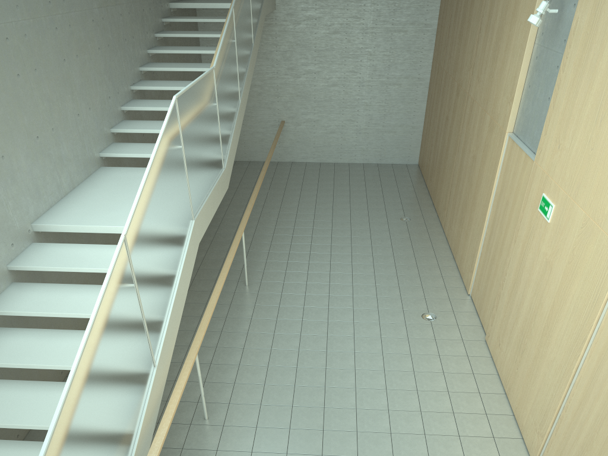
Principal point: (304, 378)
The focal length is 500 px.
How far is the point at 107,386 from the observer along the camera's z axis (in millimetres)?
2974

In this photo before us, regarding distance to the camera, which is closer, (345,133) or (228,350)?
(228,350)

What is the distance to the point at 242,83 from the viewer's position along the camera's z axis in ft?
22.2

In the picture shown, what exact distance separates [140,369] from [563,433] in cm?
328

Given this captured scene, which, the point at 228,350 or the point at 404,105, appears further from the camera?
the point at 404,105

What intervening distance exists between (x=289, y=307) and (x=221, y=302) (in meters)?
0.91

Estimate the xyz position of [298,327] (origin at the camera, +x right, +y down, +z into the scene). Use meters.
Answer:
(-0.06, -0.64, 6.23)

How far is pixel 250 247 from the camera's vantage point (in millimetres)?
8015

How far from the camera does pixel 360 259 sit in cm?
768

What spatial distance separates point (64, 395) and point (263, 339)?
12.0ft

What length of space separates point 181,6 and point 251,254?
4.39m

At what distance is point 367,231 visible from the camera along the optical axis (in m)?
8.49

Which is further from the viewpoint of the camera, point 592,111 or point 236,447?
point 236,447

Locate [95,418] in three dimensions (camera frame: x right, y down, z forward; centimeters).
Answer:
(-117, 22, 283)

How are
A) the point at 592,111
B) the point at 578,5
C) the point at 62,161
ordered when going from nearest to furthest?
the point at 592,111 < the point at 578,5 < the point at 62,161

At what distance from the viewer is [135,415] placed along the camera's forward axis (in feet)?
11.2

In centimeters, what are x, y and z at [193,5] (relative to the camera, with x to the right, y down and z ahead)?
(-181, -614, 828)

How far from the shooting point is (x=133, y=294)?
3.31m

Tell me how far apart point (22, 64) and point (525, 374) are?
5.38 m

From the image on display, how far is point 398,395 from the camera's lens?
17.2 ft

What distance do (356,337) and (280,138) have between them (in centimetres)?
719

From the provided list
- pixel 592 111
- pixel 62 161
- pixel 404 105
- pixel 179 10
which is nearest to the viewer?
pixel 592 111

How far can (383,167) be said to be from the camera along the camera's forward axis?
36.8 feet
